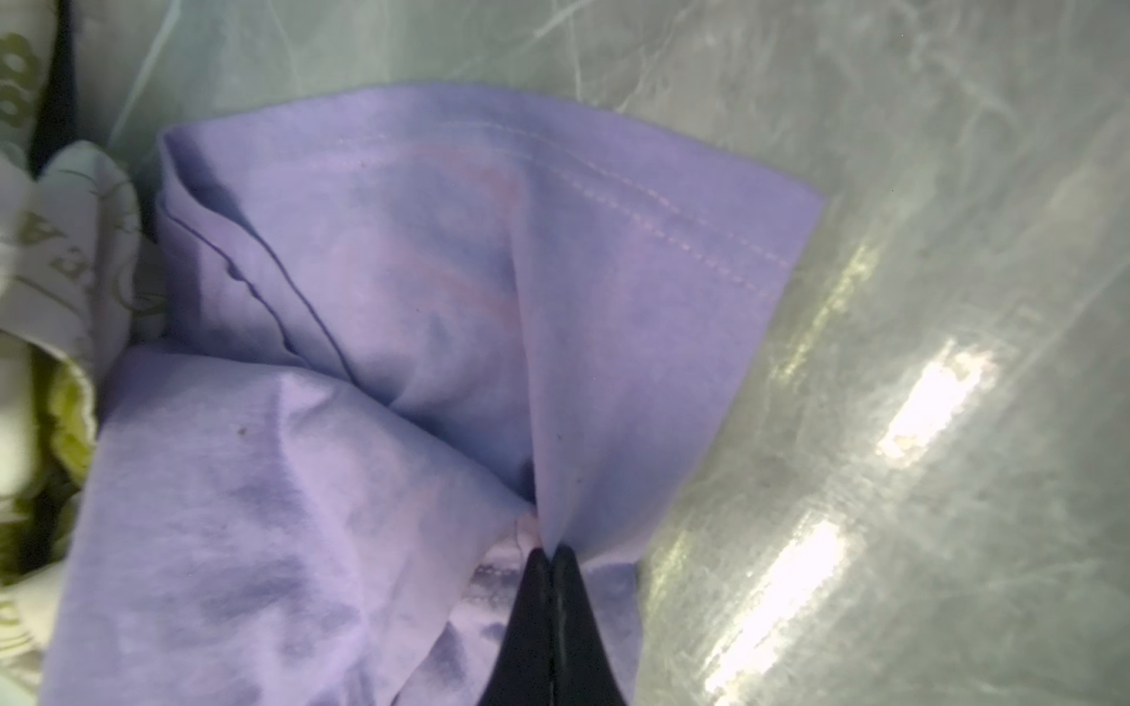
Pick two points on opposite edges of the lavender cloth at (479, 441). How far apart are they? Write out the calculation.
Real span ~ 17.5 cm
Opposite edges: (119, 363), (679, 485)
Span in the image = sqrt((679 - 119)**2 + (485 - 363)**2) = 573 px
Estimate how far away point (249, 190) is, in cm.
13.3
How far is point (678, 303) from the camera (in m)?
0.095
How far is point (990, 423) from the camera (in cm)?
7.9
